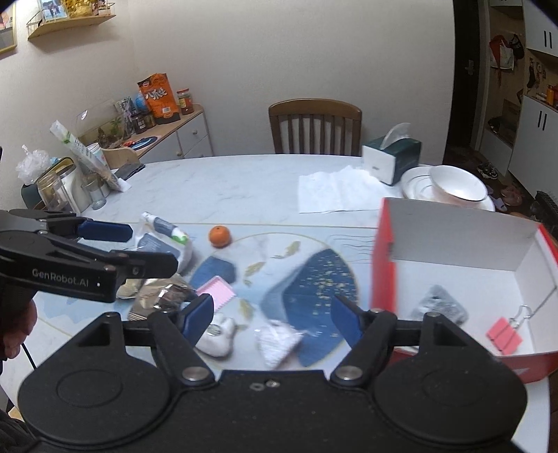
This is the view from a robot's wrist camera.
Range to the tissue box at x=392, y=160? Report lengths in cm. I'd estimate 48.3 centimetres.
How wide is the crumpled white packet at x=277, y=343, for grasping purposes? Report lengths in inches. That'd be about 1.8 inches.
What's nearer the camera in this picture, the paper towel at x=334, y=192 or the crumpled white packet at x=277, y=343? The crumpled white packet is closest.
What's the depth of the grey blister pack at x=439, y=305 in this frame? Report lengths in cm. Its depth is about 28.4 centimetres.
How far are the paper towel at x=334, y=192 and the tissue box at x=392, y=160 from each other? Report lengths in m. 0.142 metres or so.
